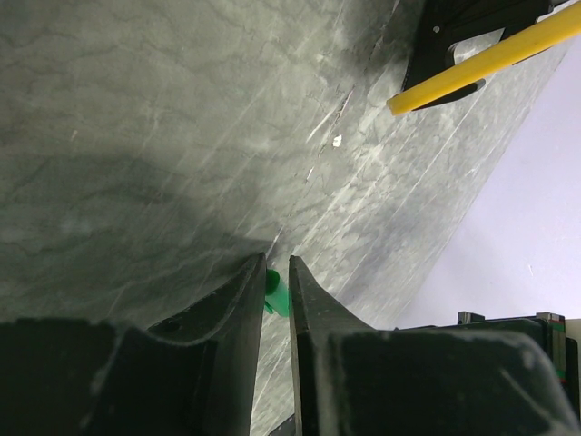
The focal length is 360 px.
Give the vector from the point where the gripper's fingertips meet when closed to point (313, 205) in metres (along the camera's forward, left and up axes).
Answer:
(0.016, -0.017, 0.024)

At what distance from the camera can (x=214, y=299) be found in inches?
3.71

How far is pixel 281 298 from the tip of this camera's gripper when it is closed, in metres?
0.023

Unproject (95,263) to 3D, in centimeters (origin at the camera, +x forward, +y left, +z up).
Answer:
(8.9, 4.9, -1.1)

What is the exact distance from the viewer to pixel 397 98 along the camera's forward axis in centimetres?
10.9

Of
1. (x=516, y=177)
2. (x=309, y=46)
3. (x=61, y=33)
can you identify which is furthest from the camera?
(x=516, y=177)

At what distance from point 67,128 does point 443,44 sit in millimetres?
149

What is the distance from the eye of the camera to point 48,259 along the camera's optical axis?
0.260ft

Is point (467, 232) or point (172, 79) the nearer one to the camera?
point (172, 79)

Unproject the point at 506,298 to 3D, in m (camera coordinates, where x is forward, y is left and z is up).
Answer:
(0.652, -0.402, -0.145)

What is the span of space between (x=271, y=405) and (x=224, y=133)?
0.255m

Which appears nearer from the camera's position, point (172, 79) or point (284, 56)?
point (172, 79)

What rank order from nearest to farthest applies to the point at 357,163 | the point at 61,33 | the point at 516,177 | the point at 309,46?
1. the point at 61,33
2. the point at 309,46
3. the point at 357,163
4. the point at 516,177

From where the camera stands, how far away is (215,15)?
0.081 meters

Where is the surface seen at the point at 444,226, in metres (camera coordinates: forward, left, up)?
(0.517, -0.227, -0.009)

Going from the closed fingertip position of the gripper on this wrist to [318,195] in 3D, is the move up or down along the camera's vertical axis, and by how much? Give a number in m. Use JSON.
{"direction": "up", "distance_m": 0.029}

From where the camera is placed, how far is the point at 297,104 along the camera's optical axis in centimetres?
11.9

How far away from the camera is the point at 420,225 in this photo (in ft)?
1.255

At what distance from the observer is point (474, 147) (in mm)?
390

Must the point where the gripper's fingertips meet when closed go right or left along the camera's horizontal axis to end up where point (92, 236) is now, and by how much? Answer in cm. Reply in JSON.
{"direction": "left", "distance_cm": 4.2}

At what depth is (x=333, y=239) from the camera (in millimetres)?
205

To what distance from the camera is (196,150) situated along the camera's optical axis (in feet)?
0.315

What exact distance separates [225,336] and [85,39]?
2.39 inches

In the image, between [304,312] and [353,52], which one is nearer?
[304,312]

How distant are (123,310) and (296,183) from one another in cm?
7.7

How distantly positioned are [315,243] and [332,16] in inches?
4.31

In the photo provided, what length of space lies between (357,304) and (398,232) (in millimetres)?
79
